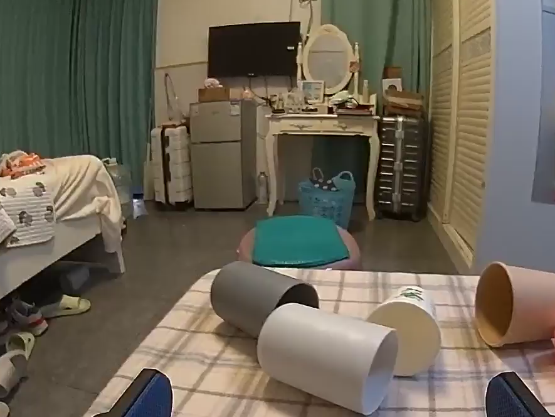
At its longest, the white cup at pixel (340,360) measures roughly 116 millimetres.
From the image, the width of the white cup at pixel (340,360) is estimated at 65 millimetres.
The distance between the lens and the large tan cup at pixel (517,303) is 333 millimetres.
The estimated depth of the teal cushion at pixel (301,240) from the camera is 796 millimetres.
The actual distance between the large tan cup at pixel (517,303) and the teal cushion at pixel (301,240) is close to 525 millimetres.
